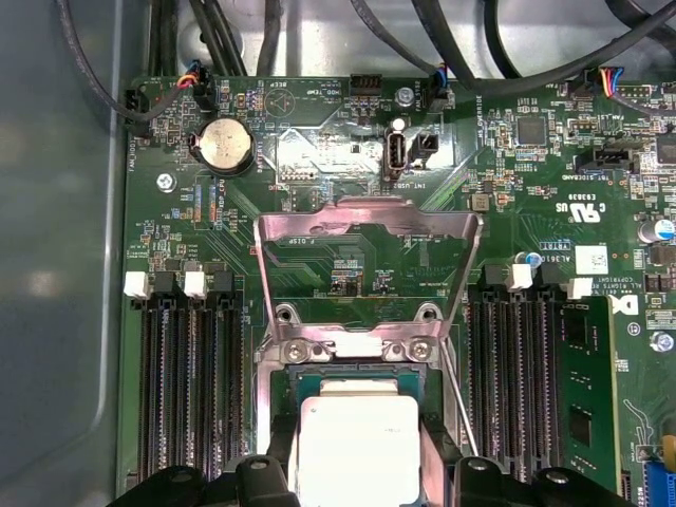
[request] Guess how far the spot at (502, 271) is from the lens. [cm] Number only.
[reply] 14.7
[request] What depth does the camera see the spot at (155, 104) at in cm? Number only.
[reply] 16.7
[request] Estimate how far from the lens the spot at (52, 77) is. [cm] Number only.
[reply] 12.5
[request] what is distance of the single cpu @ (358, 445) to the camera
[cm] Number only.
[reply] 14.7
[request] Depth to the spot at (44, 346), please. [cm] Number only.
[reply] 12.0
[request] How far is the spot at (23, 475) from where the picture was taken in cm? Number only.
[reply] 11.2
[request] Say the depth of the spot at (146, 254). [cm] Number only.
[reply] 16.2
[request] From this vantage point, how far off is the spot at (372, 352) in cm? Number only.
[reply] 15.5
